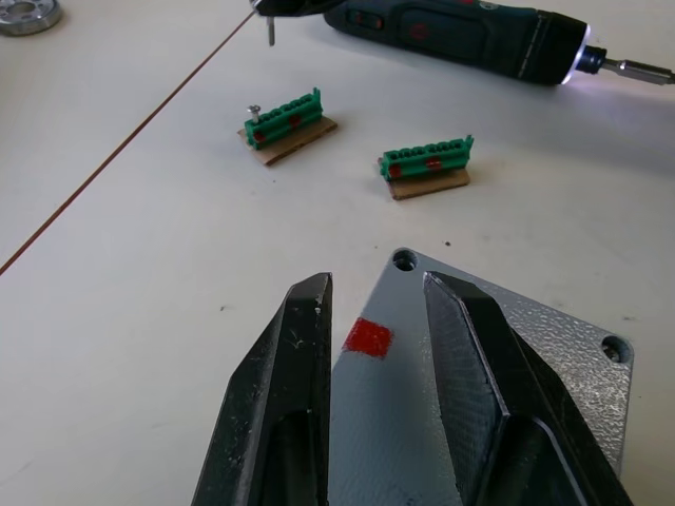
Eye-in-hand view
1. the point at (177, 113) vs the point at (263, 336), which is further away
The point at (177, 113)
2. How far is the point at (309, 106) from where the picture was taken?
~0.232 m
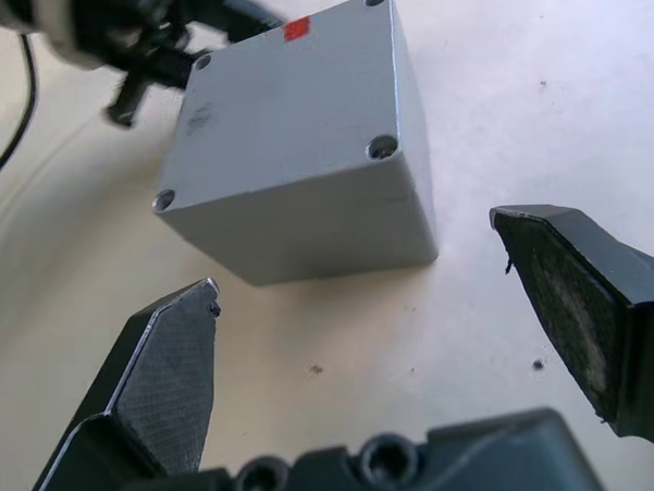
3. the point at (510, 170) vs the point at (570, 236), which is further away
The point at (510, 170)
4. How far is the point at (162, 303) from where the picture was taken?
~0.087 m
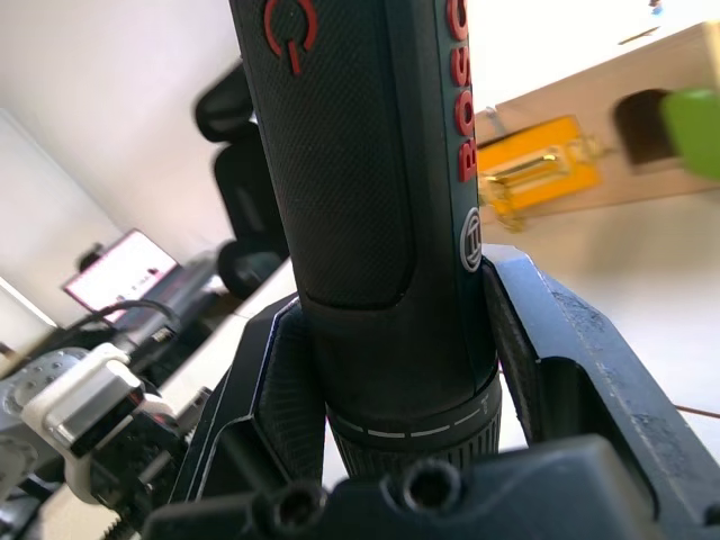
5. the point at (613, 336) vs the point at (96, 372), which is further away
The point at (96, 372)
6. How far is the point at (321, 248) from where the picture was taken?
~0.068 m
